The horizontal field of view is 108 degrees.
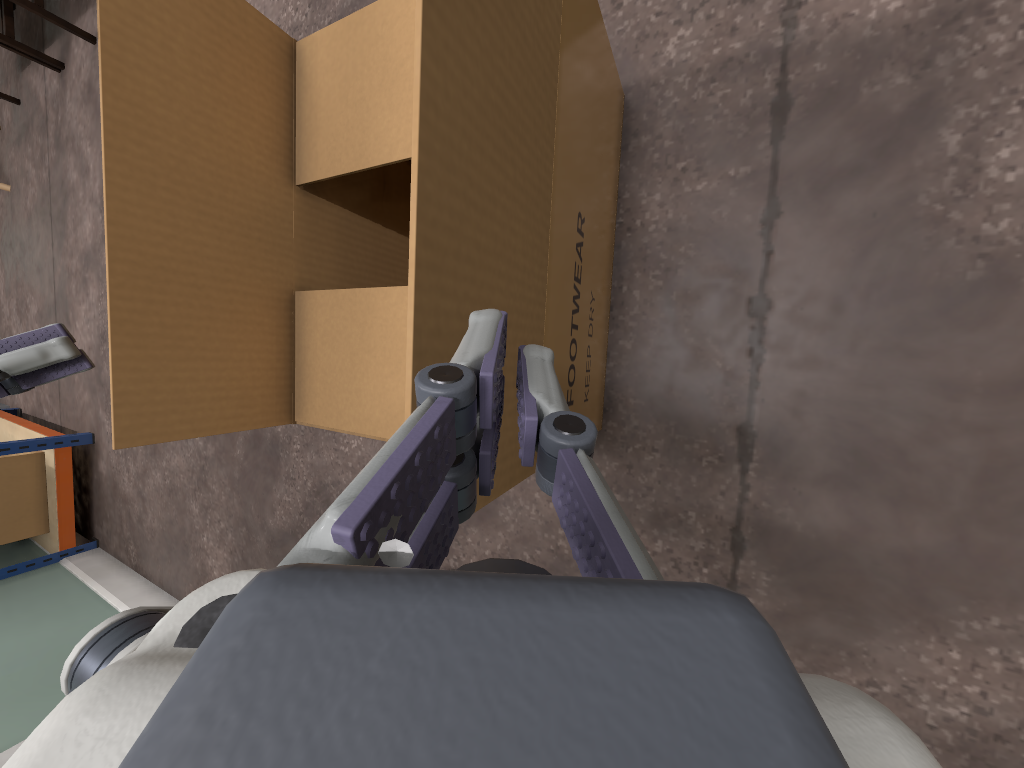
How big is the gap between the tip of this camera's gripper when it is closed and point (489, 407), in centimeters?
3.4

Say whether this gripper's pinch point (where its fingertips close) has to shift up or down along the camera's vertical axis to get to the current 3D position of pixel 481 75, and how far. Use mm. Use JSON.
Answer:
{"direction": "up", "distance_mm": 171}

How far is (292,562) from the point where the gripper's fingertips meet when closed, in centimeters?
8.9

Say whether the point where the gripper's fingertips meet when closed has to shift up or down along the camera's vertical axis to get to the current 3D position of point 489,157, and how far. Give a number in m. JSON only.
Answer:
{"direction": "up", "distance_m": 0.134}

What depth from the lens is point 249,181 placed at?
16.16 inches

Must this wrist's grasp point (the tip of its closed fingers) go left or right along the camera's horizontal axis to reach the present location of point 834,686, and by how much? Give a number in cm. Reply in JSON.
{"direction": "right", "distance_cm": 3.3}

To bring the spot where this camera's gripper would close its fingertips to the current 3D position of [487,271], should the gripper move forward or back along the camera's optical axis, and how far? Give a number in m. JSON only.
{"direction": "forward", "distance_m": 0.095}

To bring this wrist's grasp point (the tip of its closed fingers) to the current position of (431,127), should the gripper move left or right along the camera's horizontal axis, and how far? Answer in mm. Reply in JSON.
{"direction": "left", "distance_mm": 37}

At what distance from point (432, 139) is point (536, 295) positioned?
0.464ft

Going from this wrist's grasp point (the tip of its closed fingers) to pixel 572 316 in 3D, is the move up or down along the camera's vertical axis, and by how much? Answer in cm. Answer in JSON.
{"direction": "up", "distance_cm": 7.0}

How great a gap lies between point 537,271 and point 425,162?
0.451 ft

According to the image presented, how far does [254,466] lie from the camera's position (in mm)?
944

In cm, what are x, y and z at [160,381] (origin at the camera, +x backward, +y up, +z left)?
(-35.6, 0.2, 33.4)

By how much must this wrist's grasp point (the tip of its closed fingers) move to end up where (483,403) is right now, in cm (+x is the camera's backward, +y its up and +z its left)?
(3.4, -0.4, 0.7)

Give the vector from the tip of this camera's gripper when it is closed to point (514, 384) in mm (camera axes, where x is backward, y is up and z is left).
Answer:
(-141, 0, -2)

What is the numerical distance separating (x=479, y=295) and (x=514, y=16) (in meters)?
0.178

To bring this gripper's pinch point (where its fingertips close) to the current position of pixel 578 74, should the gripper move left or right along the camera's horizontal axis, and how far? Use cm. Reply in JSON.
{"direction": "right", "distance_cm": 6.1}

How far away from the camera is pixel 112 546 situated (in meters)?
1.372

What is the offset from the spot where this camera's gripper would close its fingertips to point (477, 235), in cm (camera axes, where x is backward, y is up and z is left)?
(-8.3, 8.6, 1.9)

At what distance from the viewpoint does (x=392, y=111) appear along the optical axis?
382 millimetres
